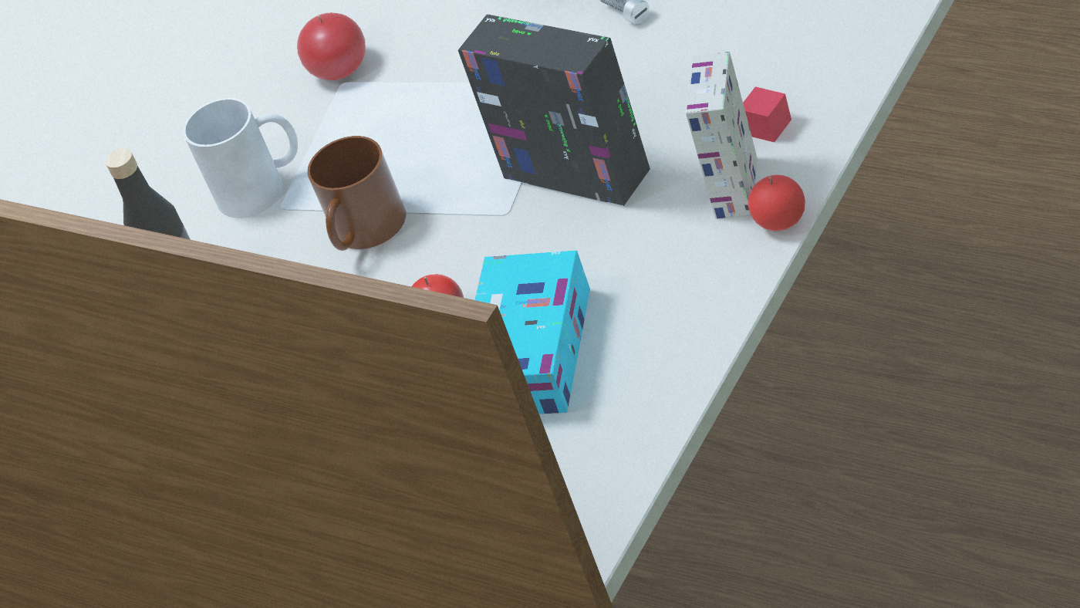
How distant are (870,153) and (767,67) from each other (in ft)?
4.068

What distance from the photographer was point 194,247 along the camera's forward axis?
218.5 centimetres

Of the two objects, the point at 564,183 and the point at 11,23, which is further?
the point at 11,23

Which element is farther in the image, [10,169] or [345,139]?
[10,169]

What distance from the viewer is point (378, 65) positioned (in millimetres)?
2972

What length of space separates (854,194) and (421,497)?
5.862 ft

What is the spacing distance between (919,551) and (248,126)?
47.33 inches

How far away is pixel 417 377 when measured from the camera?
214.3 cm

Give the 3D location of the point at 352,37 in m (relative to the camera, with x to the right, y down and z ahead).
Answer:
(-0.224, -0.319, 2.927)

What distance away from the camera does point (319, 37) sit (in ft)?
9.572

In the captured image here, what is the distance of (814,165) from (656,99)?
23.3cm

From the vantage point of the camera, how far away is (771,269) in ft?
8.404

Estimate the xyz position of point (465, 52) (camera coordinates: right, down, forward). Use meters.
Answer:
(-0.080, -0.270, 2.629)

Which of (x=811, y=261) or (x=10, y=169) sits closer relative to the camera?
(x=10, y=169)

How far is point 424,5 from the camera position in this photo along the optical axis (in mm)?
3032

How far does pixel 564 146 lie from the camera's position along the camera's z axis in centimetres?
266.0

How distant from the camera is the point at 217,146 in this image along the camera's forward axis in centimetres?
275.9

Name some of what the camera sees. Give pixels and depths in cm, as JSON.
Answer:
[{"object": "box", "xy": [721, 134], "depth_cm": 254.4}]
